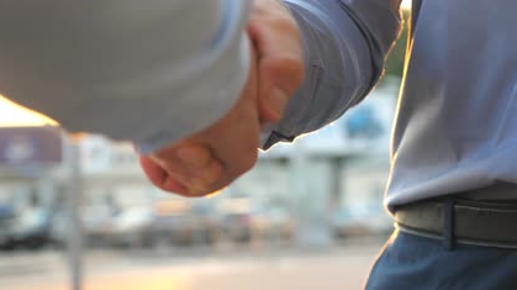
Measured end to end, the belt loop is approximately 42 mm.
